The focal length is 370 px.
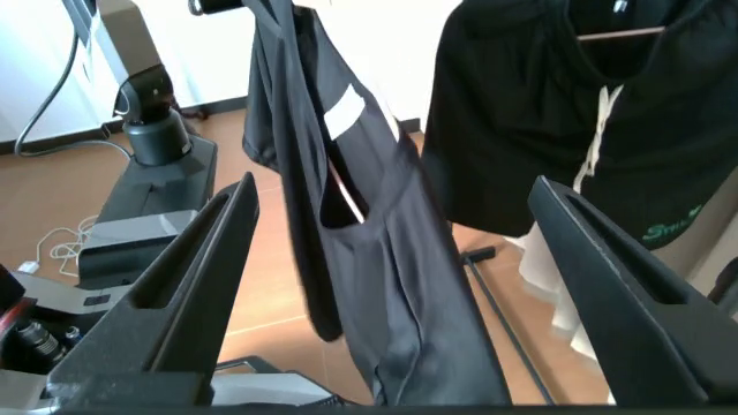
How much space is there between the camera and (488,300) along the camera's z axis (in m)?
1.316

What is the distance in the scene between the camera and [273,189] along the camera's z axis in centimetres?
186.5

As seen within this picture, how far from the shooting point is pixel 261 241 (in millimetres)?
1583

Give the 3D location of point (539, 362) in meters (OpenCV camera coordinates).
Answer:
(0.523, 0.474, 1.129)

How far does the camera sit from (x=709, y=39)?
43.7 cm

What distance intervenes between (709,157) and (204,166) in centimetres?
76.7

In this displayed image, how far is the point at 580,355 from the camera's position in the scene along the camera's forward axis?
112.6cm

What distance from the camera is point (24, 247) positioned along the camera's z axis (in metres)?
1.671

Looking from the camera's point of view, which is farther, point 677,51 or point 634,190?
point 634,190

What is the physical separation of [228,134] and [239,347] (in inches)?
61.59

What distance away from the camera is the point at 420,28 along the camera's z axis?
70.89 inches

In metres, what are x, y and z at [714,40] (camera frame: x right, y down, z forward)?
(0.411, -0.201, 0.436)

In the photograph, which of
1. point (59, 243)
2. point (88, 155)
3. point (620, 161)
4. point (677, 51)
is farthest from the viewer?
point (88, 155)

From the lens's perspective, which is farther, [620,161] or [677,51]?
[620,161]

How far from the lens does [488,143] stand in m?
0.574

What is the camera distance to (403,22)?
177.6 centimetres

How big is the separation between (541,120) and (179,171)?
0.554 metres

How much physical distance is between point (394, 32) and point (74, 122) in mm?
2077

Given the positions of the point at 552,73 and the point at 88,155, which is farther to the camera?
the point at 88,155

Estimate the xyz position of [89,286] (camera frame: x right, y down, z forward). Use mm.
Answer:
(-345, 96, 447)

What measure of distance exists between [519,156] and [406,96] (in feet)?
5.061

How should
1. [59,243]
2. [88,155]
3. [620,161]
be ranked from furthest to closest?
1. [88,155]
2. [59,243]
3. [620,161]

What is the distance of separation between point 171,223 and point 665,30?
679mm
